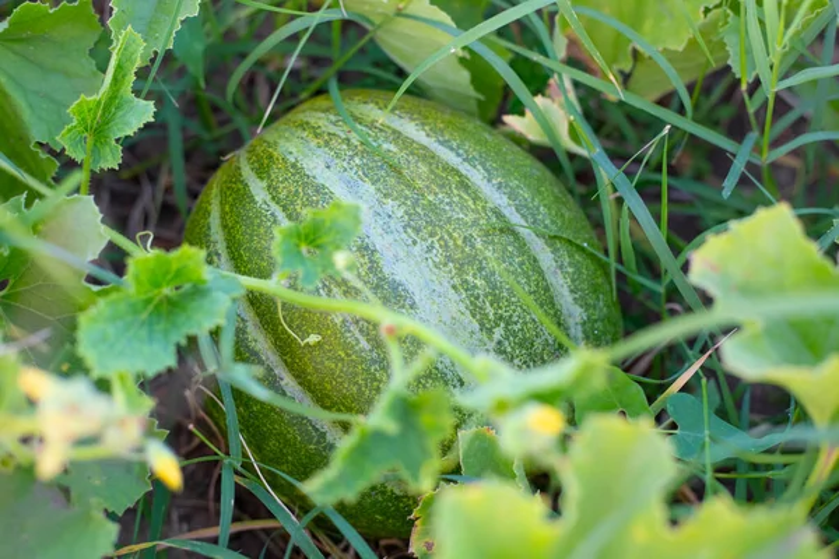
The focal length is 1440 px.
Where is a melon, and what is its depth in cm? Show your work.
Pixel: (404, 263)
Edges: (237, 347), (560, 183)
Span in pixels = √((560 - 237)² + (347 - 183)²) = 362 px
True span ≈ 18.0 cm
Distance = focal length · true span / span in pixels = 1440 · 18.0 / 362 = 71.6 cm
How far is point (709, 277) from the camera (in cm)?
54.7
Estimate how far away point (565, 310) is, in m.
0.73
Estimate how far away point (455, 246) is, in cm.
70.3
